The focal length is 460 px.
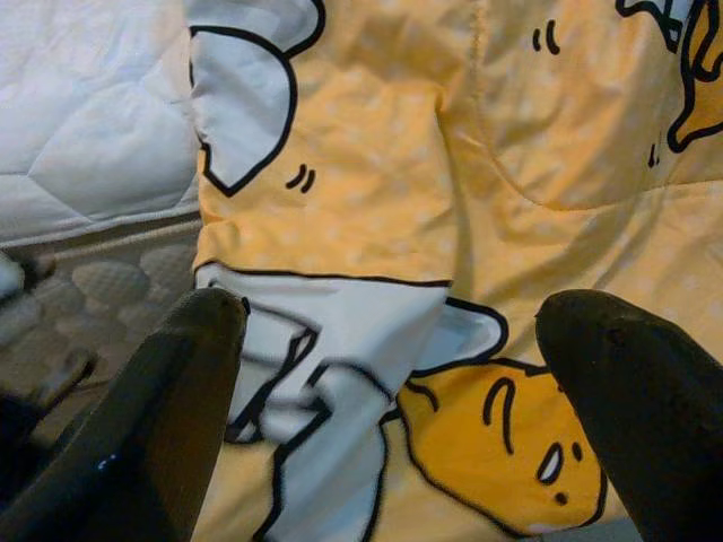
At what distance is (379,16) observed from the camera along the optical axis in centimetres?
29.6

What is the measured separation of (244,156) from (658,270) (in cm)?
31.3

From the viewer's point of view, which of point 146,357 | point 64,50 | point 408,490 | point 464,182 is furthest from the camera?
point 64,50

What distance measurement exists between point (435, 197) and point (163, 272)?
0.250 metres

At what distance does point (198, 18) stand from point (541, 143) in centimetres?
24.8

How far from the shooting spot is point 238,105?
1.061ft

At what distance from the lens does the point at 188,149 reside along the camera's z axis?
0.340m

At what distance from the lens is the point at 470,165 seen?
1.024ft

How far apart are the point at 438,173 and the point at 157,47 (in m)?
0.246

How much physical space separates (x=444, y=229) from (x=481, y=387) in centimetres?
10.5

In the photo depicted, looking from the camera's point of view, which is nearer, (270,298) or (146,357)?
(146,357)

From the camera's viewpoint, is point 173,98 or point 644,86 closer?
point 644,86

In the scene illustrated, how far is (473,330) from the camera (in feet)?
0.983

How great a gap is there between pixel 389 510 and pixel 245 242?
18.9cm

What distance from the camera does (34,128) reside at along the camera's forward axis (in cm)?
35.1

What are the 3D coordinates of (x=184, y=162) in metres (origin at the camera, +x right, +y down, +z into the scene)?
(-0.133, -0.079, 0.343)

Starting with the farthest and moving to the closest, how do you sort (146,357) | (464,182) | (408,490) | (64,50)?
(64,50) > (464,182) > (408,490) > (146,357)

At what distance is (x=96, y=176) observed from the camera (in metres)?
0.345

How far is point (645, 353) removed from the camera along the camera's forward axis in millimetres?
71

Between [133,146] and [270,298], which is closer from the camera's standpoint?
[270,298]

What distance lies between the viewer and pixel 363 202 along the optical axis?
313 millimetres

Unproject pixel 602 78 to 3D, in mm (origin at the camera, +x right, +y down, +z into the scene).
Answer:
(152, -119, 288)

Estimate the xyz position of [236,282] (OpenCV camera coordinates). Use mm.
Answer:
(-79, 10, 290)
